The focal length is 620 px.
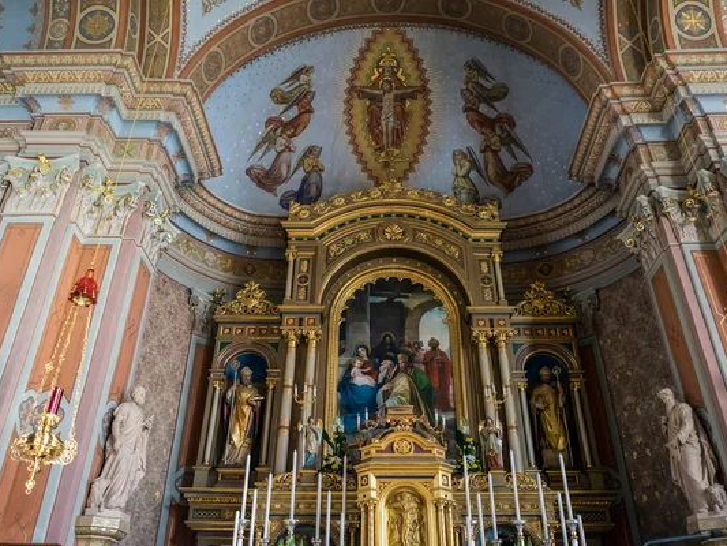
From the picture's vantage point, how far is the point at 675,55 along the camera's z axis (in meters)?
8.07

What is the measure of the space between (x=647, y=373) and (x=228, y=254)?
275 inches

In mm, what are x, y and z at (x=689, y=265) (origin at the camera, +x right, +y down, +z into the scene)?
(3801, -88, 7224)

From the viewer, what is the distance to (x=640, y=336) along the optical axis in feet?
29.8

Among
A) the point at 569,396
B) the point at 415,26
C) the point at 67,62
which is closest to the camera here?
the point at 67,62

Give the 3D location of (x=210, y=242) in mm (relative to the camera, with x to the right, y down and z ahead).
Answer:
(-2651, -533, 10704)

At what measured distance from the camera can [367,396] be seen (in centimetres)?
941

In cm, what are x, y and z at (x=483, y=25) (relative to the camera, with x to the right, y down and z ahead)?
(214, -441, 1102)

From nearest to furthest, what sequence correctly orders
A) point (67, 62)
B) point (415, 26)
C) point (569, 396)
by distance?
point (67, 62)
point (569, 396)
point (415, 26)

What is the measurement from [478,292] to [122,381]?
17.8 feet

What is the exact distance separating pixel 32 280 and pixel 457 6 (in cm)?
839

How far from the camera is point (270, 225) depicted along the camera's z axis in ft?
36.9

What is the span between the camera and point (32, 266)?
6.54m

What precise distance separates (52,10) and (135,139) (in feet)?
7.88

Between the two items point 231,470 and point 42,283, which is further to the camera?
point 231,470

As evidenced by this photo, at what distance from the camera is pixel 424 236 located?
1039 cm

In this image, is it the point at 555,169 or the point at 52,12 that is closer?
the point at 52,12

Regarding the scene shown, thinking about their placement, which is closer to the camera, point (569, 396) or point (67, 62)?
point (67, 62)

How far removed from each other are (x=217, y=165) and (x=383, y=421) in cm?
477

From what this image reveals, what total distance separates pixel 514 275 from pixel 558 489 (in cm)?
395

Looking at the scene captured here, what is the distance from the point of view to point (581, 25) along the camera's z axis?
372 inches

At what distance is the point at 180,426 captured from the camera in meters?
9.16

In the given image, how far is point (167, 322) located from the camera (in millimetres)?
9343
